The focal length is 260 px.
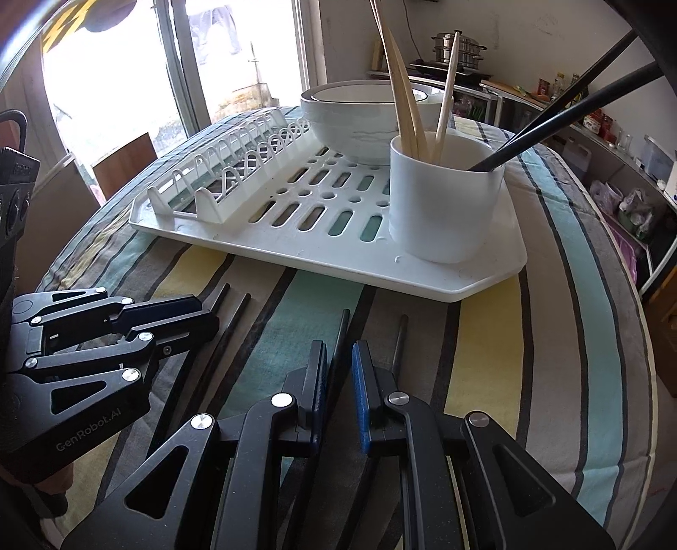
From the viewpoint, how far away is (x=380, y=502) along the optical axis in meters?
0.082

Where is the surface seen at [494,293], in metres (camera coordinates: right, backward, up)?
(0.101, -0.144, -0.006)

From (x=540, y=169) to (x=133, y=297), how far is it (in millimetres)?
494

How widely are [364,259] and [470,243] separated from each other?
0.064 metres

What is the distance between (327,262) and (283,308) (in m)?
0.037

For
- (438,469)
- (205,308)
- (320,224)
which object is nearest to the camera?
(438,469)

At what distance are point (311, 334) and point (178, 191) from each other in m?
0.225

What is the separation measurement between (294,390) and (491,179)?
0.128 metres

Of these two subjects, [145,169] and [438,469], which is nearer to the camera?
[438,469]

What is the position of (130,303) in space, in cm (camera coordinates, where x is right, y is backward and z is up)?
(-12.0, -11.6, -1.1)

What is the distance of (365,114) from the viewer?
170mm

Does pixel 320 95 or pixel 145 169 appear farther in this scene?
pixel 145 169

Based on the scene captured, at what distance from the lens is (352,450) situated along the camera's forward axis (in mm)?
99

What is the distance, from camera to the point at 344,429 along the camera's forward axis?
0.346ft

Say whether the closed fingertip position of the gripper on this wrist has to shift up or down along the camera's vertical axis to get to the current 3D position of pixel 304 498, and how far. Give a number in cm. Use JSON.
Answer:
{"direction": "down", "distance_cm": 5.8}

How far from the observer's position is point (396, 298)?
0.148 m

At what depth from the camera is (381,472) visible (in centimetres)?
9.1

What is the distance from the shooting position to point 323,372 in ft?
0.340

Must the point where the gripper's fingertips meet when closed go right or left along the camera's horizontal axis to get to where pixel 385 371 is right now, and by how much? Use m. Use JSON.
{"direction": "right", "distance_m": 0.018}

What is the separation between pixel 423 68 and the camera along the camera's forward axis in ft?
2.915

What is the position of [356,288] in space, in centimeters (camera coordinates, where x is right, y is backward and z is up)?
(1.1, -15.4, -0.3)

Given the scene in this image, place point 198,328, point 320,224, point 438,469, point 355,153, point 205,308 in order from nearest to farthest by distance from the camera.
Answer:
point 438,469, point 198,328, point 205,308, point 320,224, point 355,153

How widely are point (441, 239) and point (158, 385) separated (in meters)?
0.184

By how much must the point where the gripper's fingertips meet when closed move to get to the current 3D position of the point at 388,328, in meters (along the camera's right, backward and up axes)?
(0.027, -0.007, 0.012)

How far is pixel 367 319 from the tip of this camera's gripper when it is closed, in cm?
2.6

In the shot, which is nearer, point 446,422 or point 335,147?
point 446,422

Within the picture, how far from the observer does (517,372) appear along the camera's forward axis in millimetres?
111
